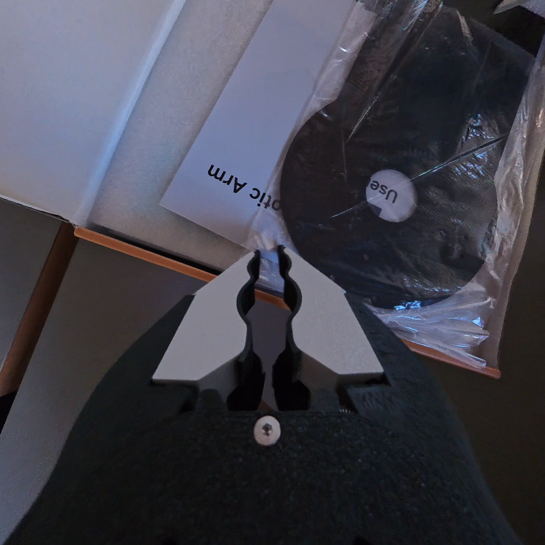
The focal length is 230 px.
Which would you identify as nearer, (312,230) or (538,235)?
(312,230)

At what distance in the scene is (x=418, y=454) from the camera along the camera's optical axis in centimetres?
4.7

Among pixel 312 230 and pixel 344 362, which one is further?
pixel 312 230

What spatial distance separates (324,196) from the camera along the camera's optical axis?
160 mm

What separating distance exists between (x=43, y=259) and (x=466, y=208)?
36.1 centimetres

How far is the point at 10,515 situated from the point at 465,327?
395 mm

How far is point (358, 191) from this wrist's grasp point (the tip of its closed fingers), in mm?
75

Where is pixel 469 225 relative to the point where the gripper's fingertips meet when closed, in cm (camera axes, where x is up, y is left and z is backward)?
(1.9, -14.3, -1.3)

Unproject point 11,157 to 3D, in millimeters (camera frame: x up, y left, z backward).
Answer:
(66, 149, -131)

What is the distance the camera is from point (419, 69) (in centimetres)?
17.6

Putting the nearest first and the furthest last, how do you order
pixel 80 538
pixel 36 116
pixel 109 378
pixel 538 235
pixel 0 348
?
pixel 80 538 → pixel 109 378 → pixel 36 116 → pixel 0 348 → pixel 538 235

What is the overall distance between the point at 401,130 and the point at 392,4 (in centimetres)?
10.6

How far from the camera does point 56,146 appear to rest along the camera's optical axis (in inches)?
5.39

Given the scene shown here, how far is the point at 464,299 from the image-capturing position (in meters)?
0.16

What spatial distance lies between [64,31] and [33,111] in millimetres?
55

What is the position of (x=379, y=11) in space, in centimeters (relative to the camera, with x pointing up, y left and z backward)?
(20.4, -8.4, -17.9)

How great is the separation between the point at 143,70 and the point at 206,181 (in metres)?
0.09

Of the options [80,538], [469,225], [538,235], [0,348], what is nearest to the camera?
[80,538]

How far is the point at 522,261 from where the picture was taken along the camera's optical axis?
255 mm

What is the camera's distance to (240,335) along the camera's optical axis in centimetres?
7.7

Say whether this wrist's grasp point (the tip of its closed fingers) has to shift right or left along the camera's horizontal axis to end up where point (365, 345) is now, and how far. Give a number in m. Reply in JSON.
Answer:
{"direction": "right", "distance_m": 0.030}

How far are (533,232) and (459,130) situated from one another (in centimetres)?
18.8

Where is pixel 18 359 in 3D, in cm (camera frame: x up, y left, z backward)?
(-8.0, 23.3, -21.0)

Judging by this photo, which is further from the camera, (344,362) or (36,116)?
(36,116)

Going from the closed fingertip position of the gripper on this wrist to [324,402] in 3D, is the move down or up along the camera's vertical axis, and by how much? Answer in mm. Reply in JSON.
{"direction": "down", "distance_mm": 47}

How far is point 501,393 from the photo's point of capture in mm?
239

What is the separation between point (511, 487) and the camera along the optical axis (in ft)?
0.76
